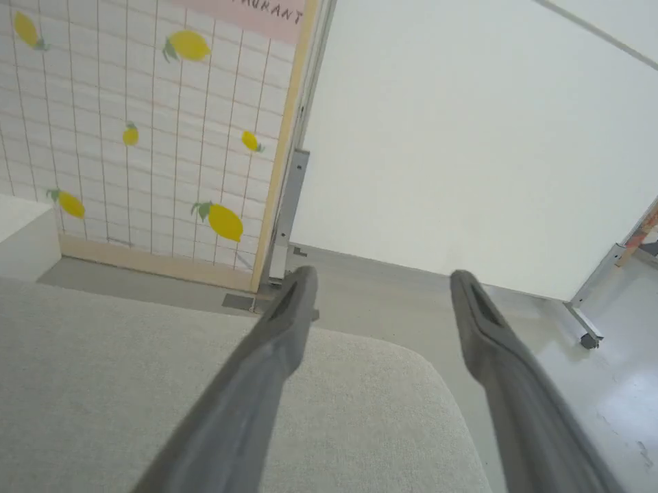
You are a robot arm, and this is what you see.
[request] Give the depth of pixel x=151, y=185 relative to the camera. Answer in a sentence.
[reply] In this image, the depth of pixel x=151, y=185 is roughly 77.8 cm.
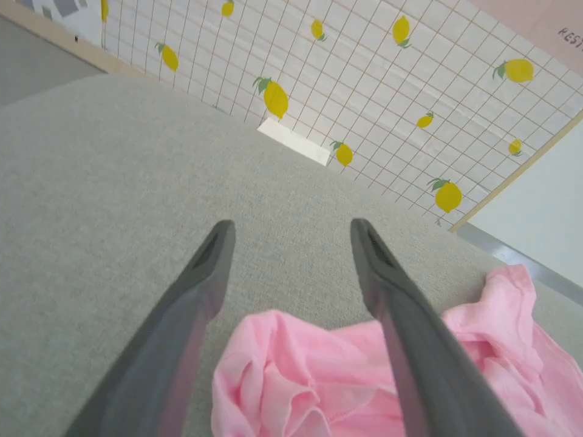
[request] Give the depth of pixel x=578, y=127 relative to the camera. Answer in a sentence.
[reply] In this image, the depth of pixel x=578, y=127 is roughly 84.2 cm.
